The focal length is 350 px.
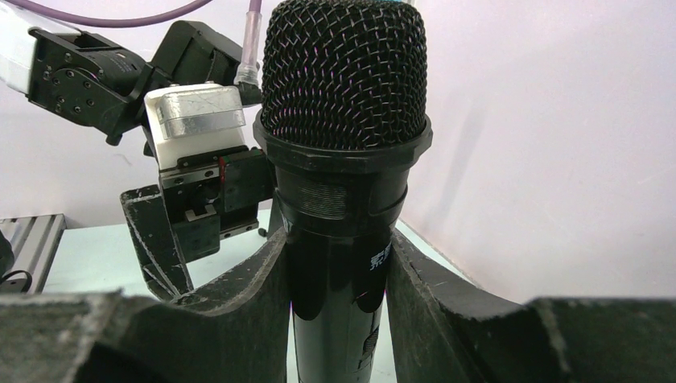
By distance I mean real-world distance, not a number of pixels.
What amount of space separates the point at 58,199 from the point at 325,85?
81.9cm

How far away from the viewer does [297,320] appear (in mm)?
136

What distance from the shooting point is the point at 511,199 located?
62.2 centimetres

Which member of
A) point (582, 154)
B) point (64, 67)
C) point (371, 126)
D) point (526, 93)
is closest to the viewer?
point (371, 126)

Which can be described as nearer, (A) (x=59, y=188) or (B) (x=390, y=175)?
(B) (x=390, y=175)

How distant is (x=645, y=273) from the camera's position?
1.487 feet

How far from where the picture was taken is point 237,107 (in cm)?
20.6

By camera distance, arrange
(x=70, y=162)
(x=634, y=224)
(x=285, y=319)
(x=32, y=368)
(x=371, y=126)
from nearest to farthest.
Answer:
(x=32, y=368)
(x=371, y=126)
(x=285, y=319)
(x=634, y=224)
(x=70, y=162)

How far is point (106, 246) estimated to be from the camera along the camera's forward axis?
0.630 m

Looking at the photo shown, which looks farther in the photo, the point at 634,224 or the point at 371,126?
the point at 634,224

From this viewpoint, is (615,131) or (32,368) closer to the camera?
(32,368)

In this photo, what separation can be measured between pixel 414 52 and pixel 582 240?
570 millimetres

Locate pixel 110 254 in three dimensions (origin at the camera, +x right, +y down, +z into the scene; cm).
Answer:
(-40.5, 11.3, 61.3)

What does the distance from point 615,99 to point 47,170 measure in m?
0.957

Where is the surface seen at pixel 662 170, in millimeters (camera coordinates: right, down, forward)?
(410, -26, 430)

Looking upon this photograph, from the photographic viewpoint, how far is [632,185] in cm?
45.8

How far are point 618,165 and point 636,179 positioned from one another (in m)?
0.028

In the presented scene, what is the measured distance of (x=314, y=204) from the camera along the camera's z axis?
99 millimetres

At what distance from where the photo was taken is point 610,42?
468mm

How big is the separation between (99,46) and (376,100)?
32.4cm

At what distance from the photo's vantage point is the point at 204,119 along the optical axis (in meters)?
0.195

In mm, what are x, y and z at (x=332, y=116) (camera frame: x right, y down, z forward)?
(-1, -19, 86)

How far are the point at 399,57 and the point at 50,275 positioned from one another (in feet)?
2.252
